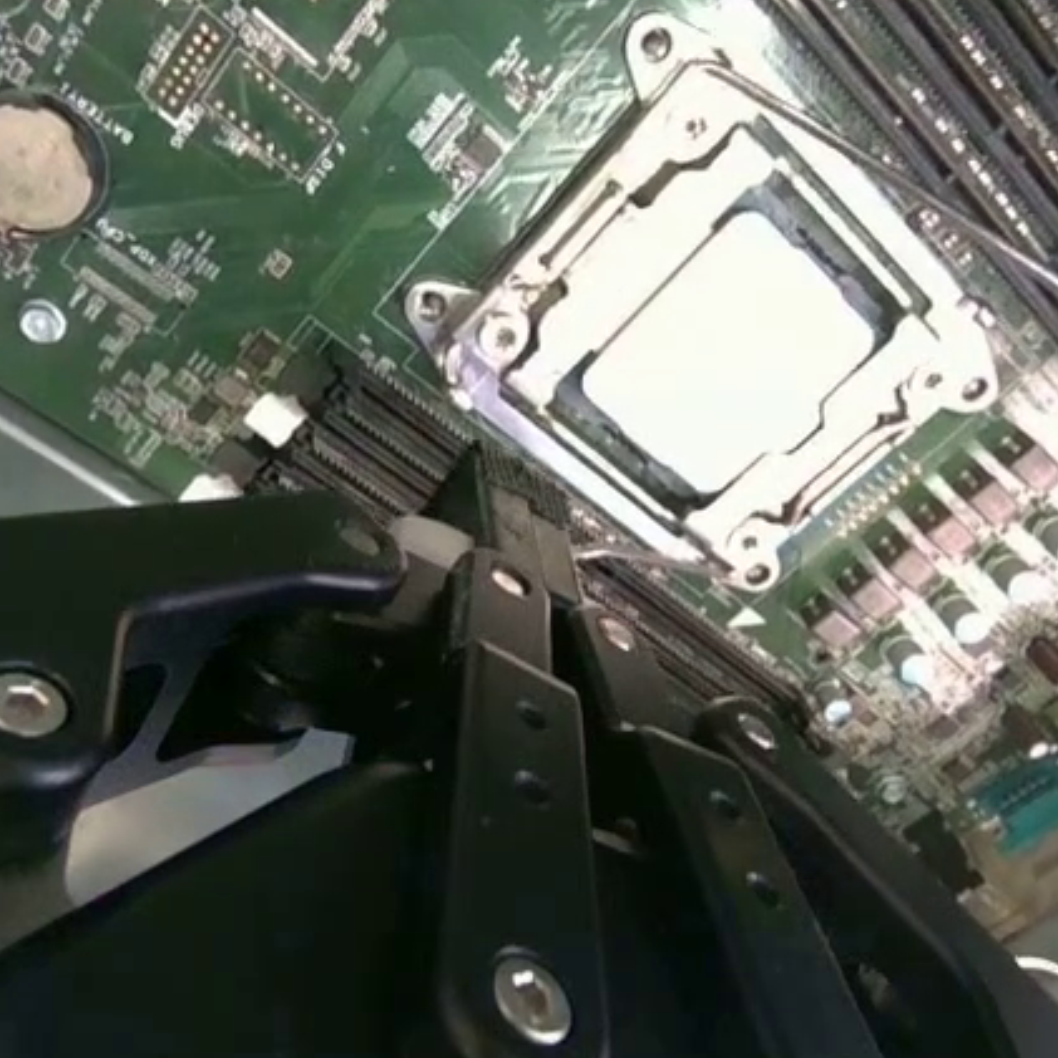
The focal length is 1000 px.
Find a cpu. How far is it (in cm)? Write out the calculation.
Location: (735, 345)
Endpoints: (645, 452), (824, 269)
Size in pixels = √((824 − 645)² + (452 − 269)²) = 256 px
Actual size ≈ 4.5 cm
Distance = focal length × actual size ÷ size in pixels = 1000 × 4.5 ÷ 256 = 17.6 cm
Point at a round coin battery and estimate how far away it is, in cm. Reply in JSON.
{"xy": [28, 167], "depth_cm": 16.1}
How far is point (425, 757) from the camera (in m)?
0.094
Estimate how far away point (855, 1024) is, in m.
0.075
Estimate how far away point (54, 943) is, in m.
0.062
